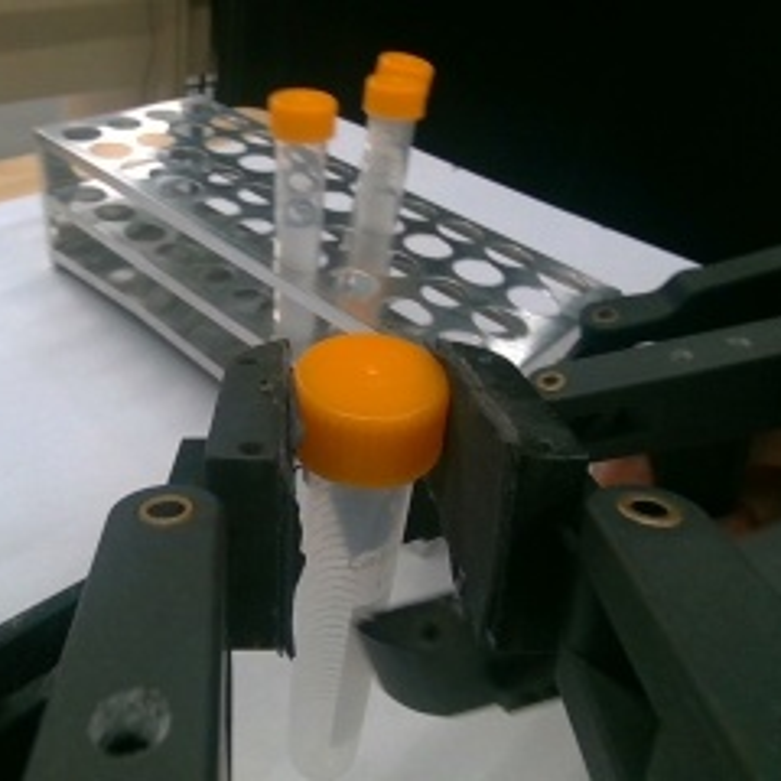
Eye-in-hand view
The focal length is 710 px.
How wide does the orange cap at column 301, row 105 measure? Measure in centimetres.
Roughly 2.0 cm.
Which has the larger distance to the camera, the orange cap at column 301, row 105 or the orange-capped tube at column 382, row 444?
The orange cap.
